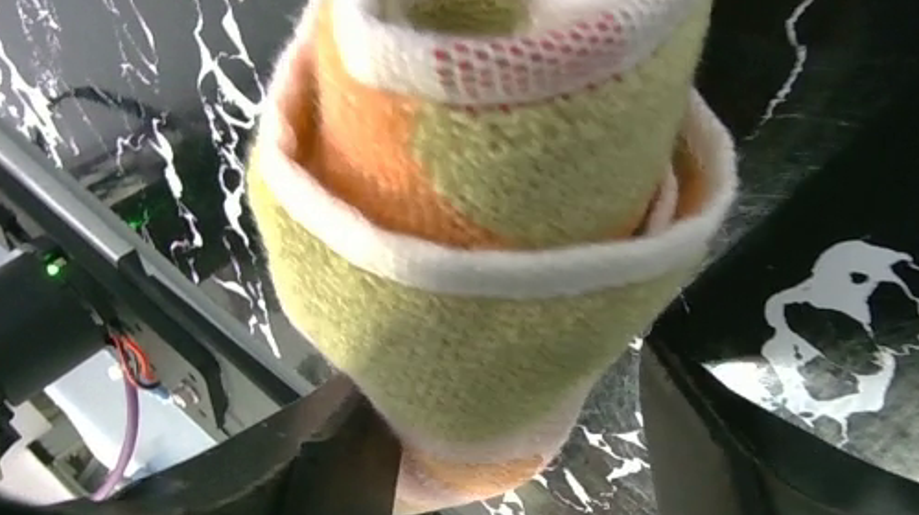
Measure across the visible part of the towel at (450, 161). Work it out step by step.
Real size: about 6.0 cm
Endpoints: (249, 161), (733, 161)
Size in pixels = 733 - 249 = 484 px
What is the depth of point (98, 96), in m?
0.250
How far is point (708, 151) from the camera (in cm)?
9.2
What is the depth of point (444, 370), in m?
0.092
